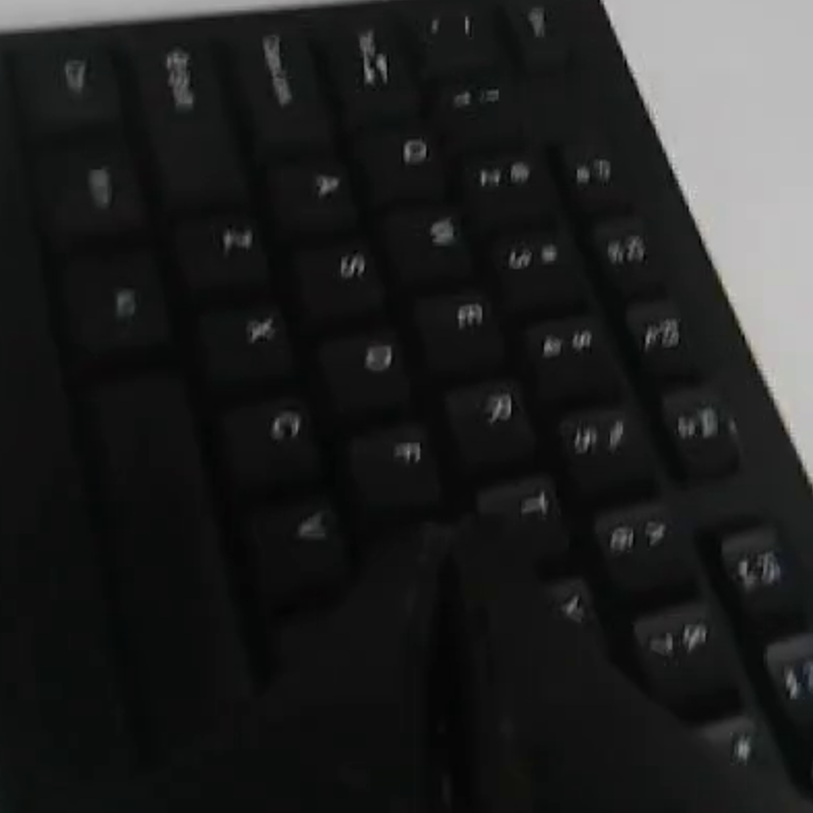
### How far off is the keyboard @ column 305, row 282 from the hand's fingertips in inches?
3.2

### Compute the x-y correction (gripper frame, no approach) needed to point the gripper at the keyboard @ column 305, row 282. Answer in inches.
left 0.9, up 0.9

